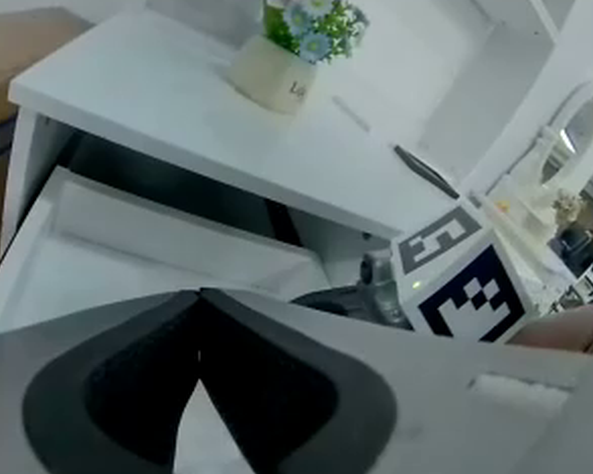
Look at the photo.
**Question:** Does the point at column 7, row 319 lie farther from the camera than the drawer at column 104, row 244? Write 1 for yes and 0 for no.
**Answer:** 0

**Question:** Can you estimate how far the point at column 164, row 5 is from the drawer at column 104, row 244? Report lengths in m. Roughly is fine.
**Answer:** Measured point to point, the drawer at column 104, row 244 and the point at column 164, row 5 are 0.58 metres apart.

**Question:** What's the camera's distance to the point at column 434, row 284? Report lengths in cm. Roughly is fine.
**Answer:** The distance from the camera to the point at column 434, row 284 is 17 centimetres.

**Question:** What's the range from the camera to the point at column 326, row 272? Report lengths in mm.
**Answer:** In this image, the depth of the point at column 326, row 272 is roughly 448 millimetres.

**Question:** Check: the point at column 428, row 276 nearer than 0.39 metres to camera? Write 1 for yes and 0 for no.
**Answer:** 1

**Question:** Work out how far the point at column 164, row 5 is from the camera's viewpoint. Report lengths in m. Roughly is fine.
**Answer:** The point at column 164, row 5 has a depth from the camera of 0.51 metres.

